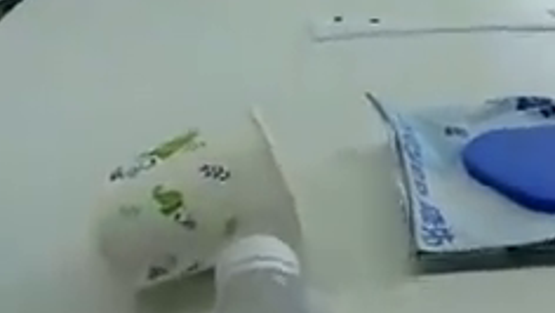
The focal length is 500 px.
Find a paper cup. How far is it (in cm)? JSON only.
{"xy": [201, 189], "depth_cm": 19.2}
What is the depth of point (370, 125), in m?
0.307
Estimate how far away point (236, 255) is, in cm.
18.1
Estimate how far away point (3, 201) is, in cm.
28.8
